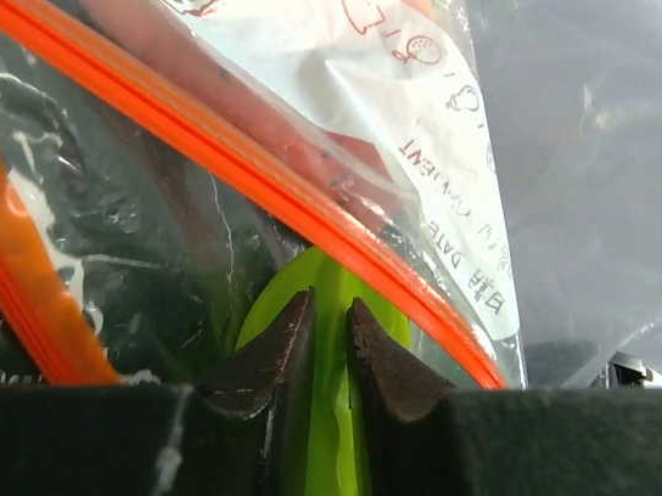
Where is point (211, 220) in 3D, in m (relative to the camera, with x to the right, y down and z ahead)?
(-0.037, -0.008, 0.147)

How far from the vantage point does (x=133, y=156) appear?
0.119 meters

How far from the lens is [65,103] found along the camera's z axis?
10.3 centimetres

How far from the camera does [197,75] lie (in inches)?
3.88

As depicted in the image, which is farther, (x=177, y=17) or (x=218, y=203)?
(x=218, y=203)

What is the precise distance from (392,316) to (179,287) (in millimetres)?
61

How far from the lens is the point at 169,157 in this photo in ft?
0.431

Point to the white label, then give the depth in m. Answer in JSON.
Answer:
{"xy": [441, 134], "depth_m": 0.113}

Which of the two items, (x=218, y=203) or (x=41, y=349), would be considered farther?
(x=218, y=203)

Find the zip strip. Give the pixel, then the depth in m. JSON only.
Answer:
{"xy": [235, 158], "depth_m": 0.090}

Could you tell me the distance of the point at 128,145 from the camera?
0.118m

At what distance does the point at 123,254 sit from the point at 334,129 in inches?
2.34

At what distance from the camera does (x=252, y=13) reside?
10.0cm

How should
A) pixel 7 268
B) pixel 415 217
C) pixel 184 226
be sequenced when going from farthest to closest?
1. pixel 184 226
2. pixel 415 217
3. pixel 7 268

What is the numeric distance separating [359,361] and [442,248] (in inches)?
1.41

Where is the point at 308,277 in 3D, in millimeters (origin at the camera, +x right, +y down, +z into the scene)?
(-7, 9, 149)

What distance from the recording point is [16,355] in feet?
0.303

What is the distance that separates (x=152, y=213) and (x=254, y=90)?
4.7 centimetres

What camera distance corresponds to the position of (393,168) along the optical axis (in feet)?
0.351
